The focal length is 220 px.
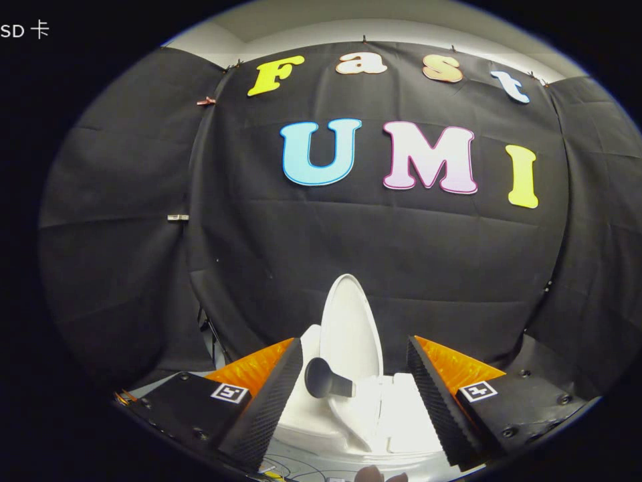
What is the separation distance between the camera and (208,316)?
3.219 ft

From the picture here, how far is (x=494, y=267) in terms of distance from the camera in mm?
665

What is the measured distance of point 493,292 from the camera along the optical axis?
26.60 inches

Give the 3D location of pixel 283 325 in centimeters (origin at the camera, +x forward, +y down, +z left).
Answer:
(94.7, 44.6, 18.7)

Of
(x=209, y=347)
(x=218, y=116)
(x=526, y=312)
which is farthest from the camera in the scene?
(x=209, y=347)

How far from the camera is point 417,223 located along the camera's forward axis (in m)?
0.735

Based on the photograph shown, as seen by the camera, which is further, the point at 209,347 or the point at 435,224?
the point at 209,347

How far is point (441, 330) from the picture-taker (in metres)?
0.759

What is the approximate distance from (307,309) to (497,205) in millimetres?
931

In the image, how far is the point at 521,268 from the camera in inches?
24.64

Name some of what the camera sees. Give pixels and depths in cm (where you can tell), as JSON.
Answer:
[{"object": "toilet lid", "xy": [350, 325]}, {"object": "small grey handle", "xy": [324, 379]}, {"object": "black cloth wall", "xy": [393, 254], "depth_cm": 77.3}]

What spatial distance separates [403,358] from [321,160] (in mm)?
1050

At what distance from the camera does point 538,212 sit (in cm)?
56.9

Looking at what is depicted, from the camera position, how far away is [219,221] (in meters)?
0.953

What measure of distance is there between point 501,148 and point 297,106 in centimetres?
89.6

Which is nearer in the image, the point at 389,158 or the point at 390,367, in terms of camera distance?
the point at 389,158

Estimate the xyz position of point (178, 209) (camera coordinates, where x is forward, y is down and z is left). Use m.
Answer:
(0.904, -0.179, 0.713)

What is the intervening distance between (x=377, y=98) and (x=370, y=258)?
0.768 meters
